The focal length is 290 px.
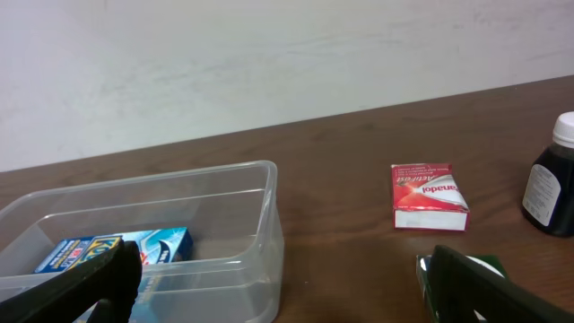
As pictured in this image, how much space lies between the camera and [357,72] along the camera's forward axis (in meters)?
0.569

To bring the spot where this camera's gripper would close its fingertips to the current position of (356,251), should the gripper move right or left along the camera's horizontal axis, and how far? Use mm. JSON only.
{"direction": "right", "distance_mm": 76}

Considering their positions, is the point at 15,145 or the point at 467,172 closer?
the point at 467,172

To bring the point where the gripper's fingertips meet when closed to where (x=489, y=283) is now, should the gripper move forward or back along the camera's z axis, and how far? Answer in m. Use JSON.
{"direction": "back", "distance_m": 0.026}

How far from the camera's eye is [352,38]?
0.538 metres

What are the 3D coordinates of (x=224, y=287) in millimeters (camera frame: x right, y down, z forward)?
(-43, 92, 210)

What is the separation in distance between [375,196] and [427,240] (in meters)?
0.087

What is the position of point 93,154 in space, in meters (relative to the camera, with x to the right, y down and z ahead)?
(-0.443, -0.013, 0.671)

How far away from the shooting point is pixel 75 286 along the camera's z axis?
0.218ft

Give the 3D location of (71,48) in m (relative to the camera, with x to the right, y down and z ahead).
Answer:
(-0.410, -0.216, 0.553)

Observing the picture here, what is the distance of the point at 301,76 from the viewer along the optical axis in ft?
1.885

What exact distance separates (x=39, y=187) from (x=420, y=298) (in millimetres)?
719

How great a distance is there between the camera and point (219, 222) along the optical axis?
336 mm

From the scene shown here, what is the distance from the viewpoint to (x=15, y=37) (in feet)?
1.789

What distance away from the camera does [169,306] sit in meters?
0.227

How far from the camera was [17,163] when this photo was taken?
0.687 m

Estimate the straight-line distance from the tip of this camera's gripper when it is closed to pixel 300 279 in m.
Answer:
0.212

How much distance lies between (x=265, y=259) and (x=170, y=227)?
0.563 ft

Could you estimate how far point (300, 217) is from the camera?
1.205ft

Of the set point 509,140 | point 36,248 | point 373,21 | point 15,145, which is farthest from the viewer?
point 15,145

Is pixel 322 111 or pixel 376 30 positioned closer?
pixel 376 30

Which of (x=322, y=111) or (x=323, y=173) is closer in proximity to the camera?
(x=323, y=173)

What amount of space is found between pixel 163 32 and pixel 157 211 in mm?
370

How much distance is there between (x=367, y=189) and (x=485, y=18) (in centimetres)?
40.9

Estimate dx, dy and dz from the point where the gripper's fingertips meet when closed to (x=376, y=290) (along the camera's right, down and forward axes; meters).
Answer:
(0.083, 0.083, 0.168)

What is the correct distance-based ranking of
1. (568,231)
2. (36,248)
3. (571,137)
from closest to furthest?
(571,137) < (568,231) < (36,248)

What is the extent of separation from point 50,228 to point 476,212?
1.591 ft
